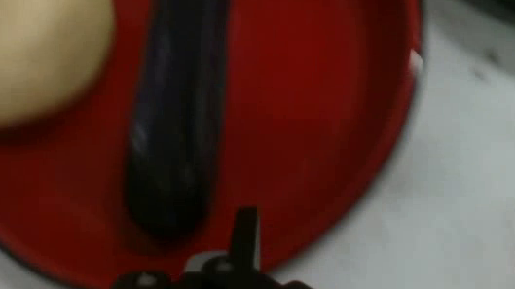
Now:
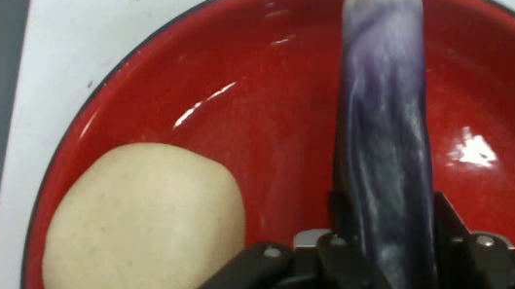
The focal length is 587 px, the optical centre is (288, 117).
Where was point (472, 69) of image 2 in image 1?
out of view
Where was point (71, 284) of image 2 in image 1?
out of view
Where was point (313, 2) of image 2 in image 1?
out of view
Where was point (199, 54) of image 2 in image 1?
out of view
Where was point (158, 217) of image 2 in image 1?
out of view
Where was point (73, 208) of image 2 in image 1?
out of view
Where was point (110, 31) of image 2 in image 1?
out of view
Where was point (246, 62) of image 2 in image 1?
out of view
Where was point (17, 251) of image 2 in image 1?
out of view
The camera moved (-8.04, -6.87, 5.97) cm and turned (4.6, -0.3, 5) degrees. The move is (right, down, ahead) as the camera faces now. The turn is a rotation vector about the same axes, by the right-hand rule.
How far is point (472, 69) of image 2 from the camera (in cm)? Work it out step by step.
Match in image 1: out of view, so can't triangulate
Estimated depth ≈ 26.4 cm
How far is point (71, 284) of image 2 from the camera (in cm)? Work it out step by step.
Match in image 1: out of view, so can't triangulate
Estimated depth ≈ 21.4 cm
